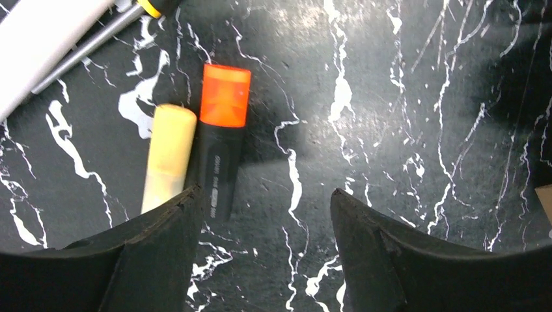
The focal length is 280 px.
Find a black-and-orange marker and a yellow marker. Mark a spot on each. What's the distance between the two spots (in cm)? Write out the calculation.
Black-and-orange marker: at (226, 80), depth ≈ 15.5 cm
Yellow marker: at (175, 119), depth ≈ 16.2 cm
Gap in the image plane ≈ 3.7 cm
Depth gap = 16.2 - 15.5 = 0.7 cm
Straight-line distance = √(gap in the image plane² + depth gap²) = √(3.7² + 0.7²) = 3.8 cm
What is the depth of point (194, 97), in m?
0.174
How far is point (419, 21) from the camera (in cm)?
16.6
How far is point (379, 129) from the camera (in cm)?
19.1
